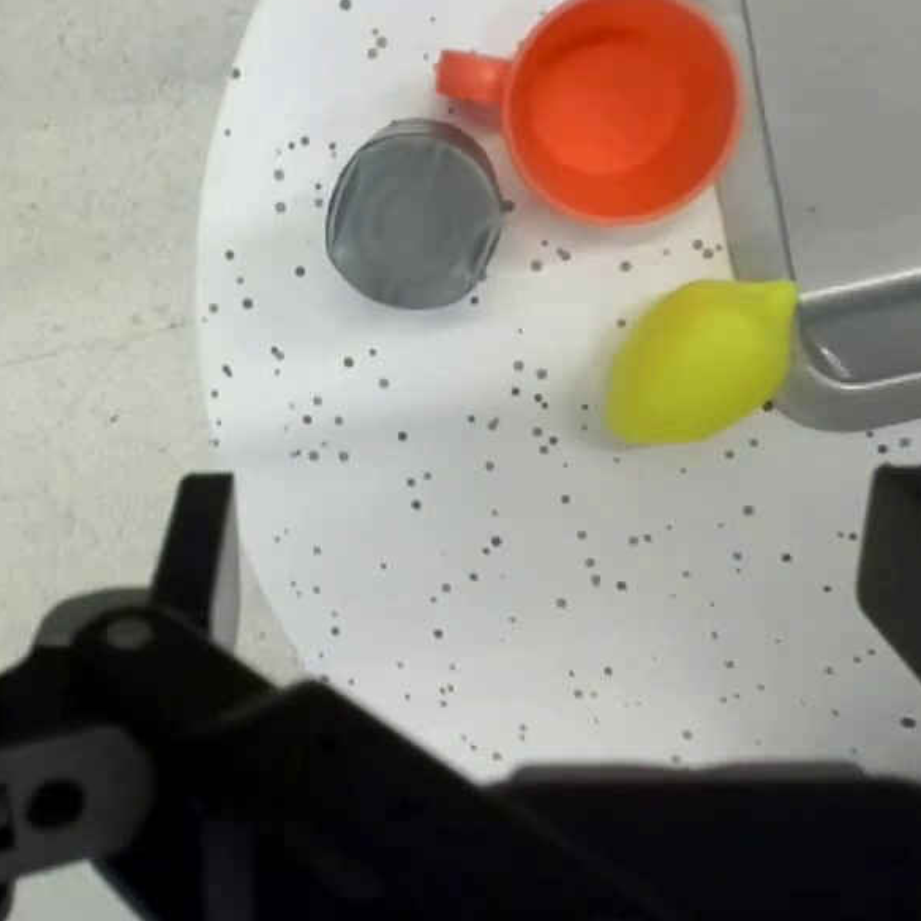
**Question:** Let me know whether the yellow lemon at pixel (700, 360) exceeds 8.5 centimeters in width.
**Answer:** nope

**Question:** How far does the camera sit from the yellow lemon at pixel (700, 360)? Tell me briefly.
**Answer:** Looks like 30.0 centimeters.

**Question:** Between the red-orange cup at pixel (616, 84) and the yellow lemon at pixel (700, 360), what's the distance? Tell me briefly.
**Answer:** Somewhere around 7.6 centimeters.

